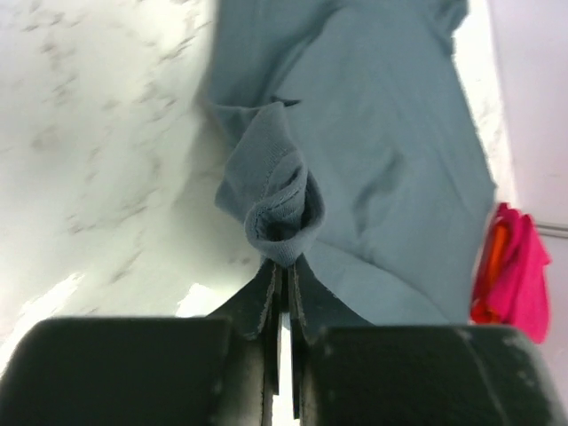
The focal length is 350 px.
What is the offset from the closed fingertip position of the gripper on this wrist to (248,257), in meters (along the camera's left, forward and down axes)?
(0.025, 0.086, 0.011)

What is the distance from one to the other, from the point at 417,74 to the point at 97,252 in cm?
35.3

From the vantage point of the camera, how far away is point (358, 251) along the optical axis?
0.33 meters

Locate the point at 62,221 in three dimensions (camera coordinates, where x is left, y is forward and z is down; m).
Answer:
(0.100, 0.152, 0.003)

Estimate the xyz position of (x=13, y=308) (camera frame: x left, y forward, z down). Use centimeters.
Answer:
(11.5, 14.3, 3.9)

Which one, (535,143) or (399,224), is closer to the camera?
(399,224)

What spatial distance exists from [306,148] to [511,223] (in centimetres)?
55.6

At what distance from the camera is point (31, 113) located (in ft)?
0.46

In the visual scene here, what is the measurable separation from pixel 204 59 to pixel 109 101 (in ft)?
0.19

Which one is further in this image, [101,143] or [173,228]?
[173,228]

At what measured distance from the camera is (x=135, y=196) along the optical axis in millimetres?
174

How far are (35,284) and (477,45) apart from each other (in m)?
0.60

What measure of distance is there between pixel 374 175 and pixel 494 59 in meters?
0.41

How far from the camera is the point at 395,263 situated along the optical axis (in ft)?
1.29

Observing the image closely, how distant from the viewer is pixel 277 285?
103 mm

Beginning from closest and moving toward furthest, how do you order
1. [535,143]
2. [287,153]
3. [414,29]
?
[287,153] < [414,29] < [535,143]

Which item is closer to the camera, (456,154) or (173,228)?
(173,228)

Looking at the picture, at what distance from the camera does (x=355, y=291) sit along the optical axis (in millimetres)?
336

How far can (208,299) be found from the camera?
0.21 metres

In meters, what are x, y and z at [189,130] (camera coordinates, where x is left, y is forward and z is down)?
(0.055, 0.191, -0.046)

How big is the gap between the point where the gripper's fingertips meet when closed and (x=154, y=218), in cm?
7.9

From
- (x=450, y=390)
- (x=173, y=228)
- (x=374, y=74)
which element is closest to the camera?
(x=450, y=390)

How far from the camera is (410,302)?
43.2 centimetres

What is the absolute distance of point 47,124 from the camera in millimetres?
143

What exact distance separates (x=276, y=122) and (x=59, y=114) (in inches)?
3.62

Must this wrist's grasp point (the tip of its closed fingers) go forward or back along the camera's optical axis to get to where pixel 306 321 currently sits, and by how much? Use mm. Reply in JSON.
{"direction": "back", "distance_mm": 74}

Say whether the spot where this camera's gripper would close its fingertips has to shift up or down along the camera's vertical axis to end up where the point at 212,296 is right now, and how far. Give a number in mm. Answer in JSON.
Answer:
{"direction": "down", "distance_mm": 33}
